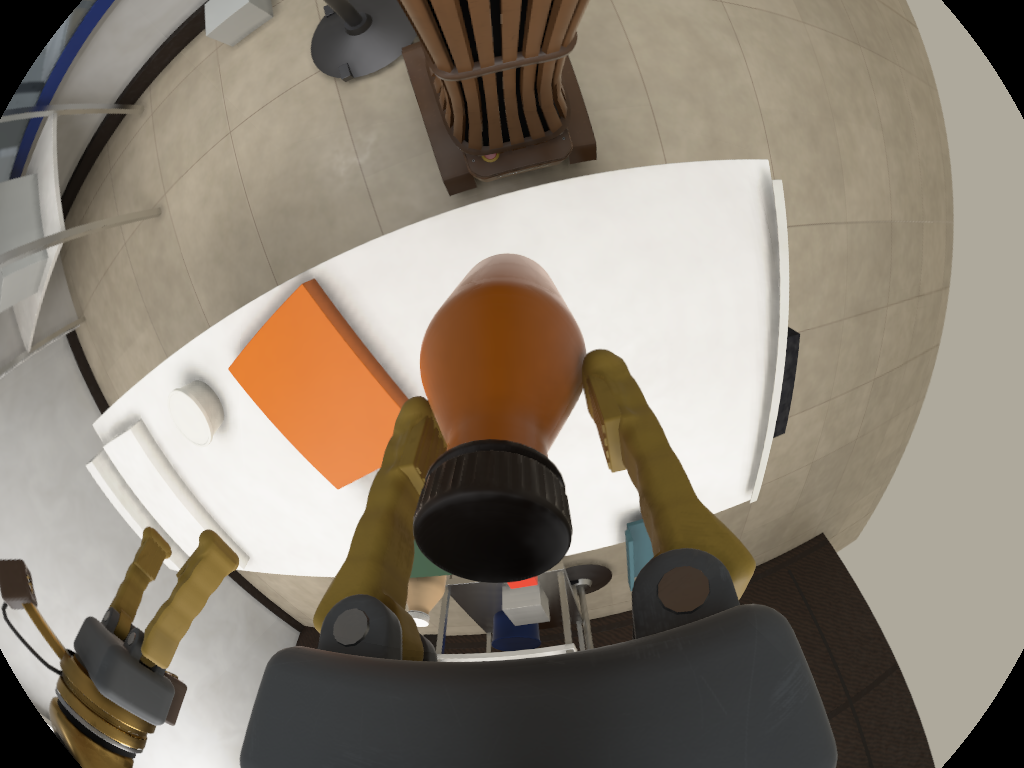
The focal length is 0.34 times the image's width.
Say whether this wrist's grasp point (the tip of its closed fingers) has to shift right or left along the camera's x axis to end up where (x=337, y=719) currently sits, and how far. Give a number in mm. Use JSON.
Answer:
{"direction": "left", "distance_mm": 25}

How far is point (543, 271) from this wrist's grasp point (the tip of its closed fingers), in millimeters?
101

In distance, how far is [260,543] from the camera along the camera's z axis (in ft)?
2.302

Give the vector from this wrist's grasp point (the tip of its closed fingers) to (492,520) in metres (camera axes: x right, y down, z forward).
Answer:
(-0.004, 0.015, -0.076)

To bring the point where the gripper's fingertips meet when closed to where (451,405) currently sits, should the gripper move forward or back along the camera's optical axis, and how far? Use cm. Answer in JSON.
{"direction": "back", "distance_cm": 4.2}

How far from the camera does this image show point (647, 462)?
0.256 feet

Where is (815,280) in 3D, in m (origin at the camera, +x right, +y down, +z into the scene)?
(1.376, -0.469, 1.100)

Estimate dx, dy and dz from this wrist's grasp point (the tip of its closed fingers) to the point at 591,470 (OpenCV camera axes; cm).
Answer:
(13.3, 13.6, 42.4)

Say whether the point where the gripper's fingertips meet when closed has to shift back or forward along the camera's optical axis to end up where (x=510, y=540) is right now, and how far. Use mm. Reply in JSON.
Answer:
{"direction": "back", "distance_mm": 73}

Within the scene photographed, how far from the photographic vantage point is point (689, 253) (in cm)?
39.2

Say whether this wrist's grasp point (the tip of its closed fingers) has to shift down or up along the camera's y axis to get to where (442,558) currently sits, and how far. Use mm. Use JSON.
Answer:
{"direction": "down", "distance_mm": 27}

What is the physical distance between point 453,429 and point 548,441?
0.083ft

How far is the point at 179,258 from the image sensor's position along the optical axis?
0.999 meters

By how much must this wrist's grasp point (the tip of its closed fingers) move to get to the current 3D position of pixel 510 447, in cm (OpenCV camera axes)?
(-0.1, 0.3, -6.8)

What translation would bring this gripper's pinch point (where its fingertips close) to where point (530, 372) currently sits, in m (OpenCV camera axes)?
(0.005, -0.012, -0.040)

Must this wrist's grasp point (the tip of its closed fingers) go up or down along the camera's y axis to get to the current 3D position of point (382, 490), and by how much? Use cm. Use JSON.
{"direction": "down", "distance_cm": 2.3}

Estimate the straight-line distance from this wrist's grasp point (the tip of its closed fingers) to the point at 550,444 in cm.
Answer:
4.2

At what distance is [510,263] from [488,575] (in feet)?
0.485

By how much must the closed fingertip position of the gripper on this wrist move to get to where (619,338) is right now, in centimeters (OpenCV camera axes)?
(14.4, -7.0, 31.4)
